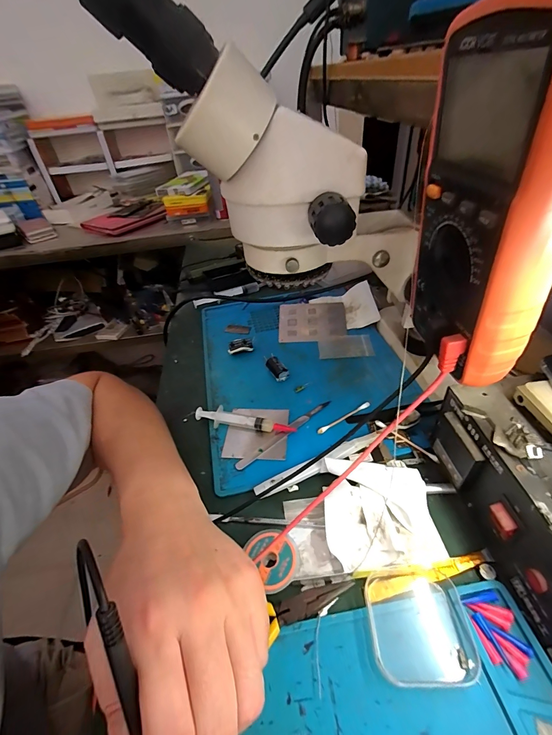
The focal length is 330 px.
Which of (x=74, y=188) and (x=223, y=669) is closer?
(x=223, y=669)

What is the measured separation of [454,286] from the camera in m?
0.203

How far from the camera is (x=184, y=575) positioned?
0.562 feet

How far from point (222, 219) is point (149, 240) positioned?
18.1 centimetres

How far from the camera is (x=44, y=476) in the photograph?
9.96 inches

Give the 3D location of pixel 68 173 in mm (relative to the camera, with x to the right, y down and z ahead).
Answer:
(-632, -591, 1012)

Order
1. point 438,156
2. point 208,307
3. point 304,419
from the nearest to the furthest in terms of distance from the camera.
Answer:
point 438,156 → point 304,419 → point 208,307

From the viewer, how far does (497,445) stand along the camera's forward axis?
0.755 feet

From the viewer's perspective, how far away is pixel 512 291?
164 millimetres

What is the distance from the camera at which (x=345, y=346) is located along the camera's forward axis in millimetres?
458

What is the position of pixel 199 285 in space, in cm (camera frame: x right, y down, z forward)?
(-14.7, -15.8, 64.0)

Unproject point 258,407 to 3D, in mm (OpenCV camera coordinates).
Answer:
(-20, 48, 393)

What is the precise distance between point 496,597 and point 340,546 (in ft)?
0.361

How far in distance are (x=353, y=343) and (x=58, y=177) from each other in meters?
1.097

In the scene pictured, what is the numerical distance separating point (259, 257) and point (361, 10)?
406 mm

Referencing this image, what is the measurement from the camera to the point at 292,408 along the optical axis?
388mm

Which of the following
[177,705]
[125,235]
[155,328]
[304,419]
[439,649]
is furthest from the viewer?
[155,328]

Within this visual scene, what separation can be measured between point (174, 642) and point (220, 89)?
312 millimetres

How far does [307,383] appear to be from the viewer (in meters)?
0.415

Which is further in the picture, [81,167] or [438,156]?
[81,167]

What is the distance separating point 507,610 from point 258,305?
18.45 inches

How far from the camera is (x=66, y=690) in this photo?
368 mm
